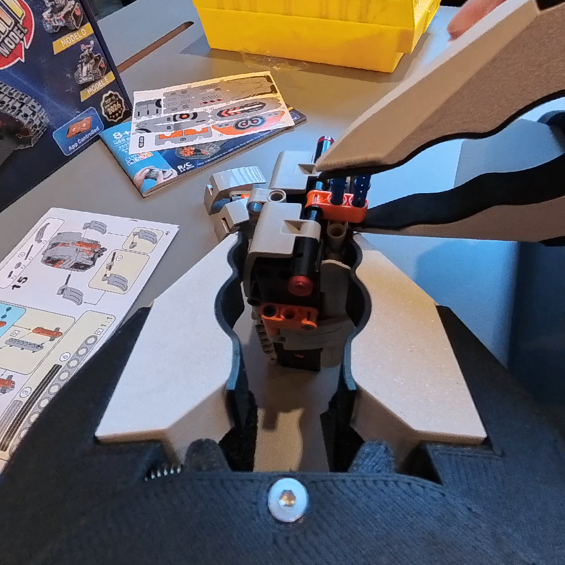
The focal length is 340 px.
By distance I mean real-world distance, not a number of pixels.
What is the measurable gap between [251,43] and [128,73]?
0.17m

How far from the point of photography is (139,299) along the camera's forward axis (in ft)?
0.80

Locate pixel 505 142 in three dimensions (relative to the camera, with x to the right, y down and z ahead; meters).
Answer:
(0.089, -0.056, 0.126)

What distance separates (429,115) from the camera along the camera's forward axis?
0.280 feet

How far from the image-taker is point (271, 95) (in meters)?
0.38

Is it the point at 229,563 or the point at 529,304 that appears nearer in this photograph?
the point at 229,563

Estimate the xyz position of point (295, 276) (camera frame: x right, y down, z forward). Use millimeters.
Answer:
(5, -2, 106)

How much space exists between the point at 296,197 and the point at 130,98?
0.39 metres

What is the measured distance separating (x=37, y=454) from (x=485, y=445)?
8.1 cm

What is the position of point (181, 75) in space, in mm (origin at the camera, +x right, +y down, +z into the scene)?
(-129, -272, 428)

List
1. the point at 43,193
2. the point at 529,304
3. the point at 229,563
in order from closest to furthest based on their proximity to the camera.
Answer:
the point at 229,563 → the point at 529,304 → the point at 43,193

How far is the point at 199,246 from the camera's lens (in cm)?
26.6

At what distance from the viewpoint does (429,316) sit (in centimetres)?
8.8

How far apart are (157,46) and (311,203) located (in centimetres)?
52.2

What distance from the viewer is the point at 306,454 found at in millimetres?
180

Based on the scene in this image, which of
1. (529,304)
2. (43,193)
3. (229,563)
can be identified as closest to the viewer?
(229,563)

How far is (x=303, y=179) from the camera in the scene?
0.13 meters

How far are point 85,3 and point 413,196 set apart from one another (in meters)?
0.36

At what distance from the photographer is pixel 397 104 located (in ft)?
0.29

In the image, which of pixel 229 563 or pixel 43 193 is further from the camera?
pixel 43 193

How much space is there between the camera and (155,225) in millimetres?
282

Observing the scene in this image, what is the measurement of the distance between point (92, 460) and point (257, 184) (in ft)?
0.85
